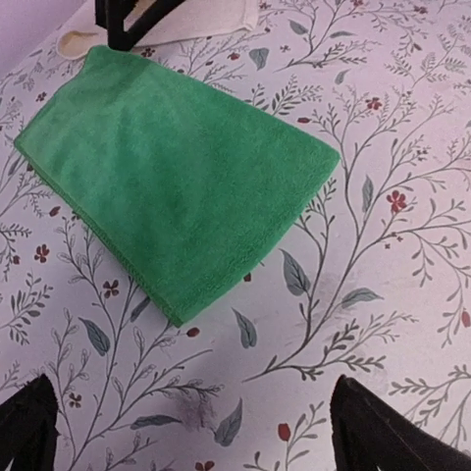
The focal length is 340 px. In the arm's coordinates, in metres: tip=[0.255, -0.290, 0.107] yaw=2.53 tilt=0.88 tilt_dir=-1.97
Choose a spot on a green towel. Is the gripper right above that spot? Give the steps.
Green towel: pixel (185, 177)
Where the gripper would land: (237, 383)
Error right in the image ≈ -0.028 m
Error up in the image ≈ 0.137 m
Image right, in the arm's axes = (cos(yaw), sin(yaw)) = (cos(2.53), sin(2.53)) = (-0.819, 0.574)
Image up, in the arm's axes = (-sin(yaw), cos(yaw)) = (-0.574, -0.819)
Move = error right * image right + error up * image up = -0.028 * (-0.819, 0.574) + 0.137 * (-0.574, -0.819) = (-0.056, -0.128) m
Goal = tip + move = (0.255, -0.290) + (-0.056, -0.128) = (0.199, -0.418) m
Distance to move = sqrt((-0.056)^2 + (-0.128)^2) = 0.140 m
Lined up (within 0.02 m)? 0.140 >= 0.02, so no
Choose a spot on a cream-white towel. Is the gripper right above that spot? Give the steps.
Cream-white towel: pixel (198, 19)
Where the gripper would land: (237, 383)
Error right in the image ≈ -0.018 m
Error up in the image ≈ 0.359 m
Image right, in the arm's axes = (cos(yaw), sin(yaw)) = (cos(2.53), sin(2.53)) = (-0.819, 0.574)
Image up, in the arm's axes = (-sin(yaw), cos(yaw)) = (-0.574, -0.819)
Move = error right * image right + error up * image up = -0.018 * (-0.819, 0.574) + 0.359 * (-0.574, -0.819) = (-0.191, -0.304) m
Goal = tip + move = (0.255, -0.290) + (-0.191, -0.304) = (0.064, -0.594) m
Distance to move = sqrt((-0.191)^2 + (-0.304)^2) = 0.359 m
Lined up (within 0.02 m)? 0.359 >= 0.02, so no
